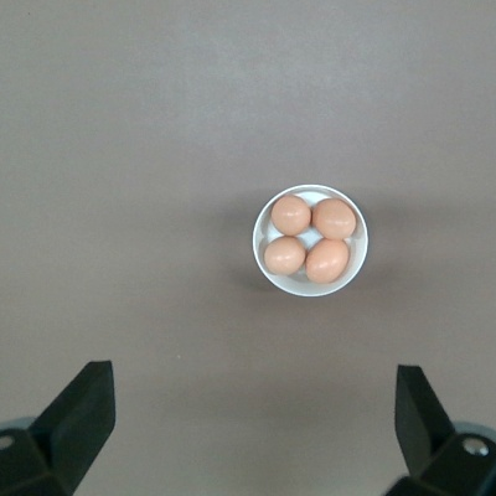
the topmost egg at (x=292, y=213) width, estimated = 40mm
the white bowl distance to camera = 519mm
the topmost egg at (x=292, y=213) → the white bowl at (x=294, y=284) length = 82mm
